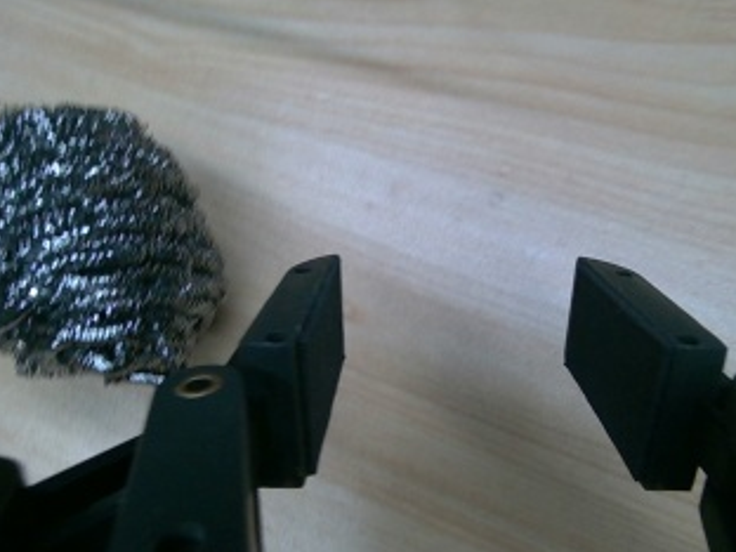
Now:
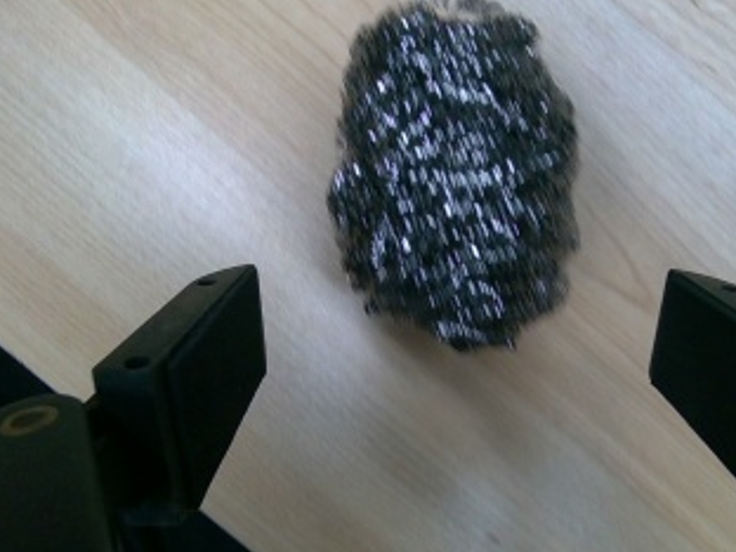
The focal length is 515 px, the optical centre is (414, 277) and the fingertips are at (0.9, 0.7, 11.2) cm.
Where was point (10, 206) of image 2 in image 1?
out of view
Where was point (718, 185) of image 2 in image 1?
[375, 202]
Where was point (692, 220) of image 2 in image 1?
[367, 235]
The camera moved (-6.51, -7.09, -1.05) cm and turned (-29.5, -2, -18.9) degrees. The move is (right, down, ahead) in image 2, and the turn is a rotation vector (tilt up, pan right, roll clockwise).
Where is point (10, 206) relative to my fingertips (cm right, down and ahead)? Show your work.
Same point in image 1: out of view, so can't triangulate
Estimated depth ≈ 14.6 cm
Right of the camera ≈ -11.6 cm
Down from the camera ≈ -2.1 cm
From the fingertips = (right, down, depth) − fingertips = (-11.6, -2.1, 14.6) − (0.9, 0.7, 11.2) = (-12.5, -2.8, 3.4) cm
Between the fingers? no
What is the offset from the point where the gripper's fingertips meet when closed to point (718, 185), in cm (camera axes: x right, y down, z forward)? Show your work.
Same point in image 1: (375, 202)
Lens distortion: small
With the camera's turn undone = (375, 202) rotated by (29.5, 2, 18.9) degrees = (470, -125)
Parallax in y = -125 − 185 = -310 px
Pixels from centre = -125 − 277 = -402 px
Depth = (focal length × move down − pixels from centre × move ahead) / parallax = (515 × (-7.09) − (-402) × (-1.05)) / (-310) = (-3651.35 − 422.1) / (-310) = -4073.45 / (-310) = 13.1 cm
Right of the camera = (x − centre x) × depth / focal length = (718 − 414) × 13.1 / 515 = 7.7 cm
Down from the camera = (y − centre y) × depth / focal length = (185 − 277) × 13.1 / 515 = -2.3 cm
From the fingertips = (right, down, depth) − fingertips = (7.7, -2.3, 13.1) − (0.9, 0.7, 11.2) = (6.8, -3.0, 1.9) cm
Between the fingers? no
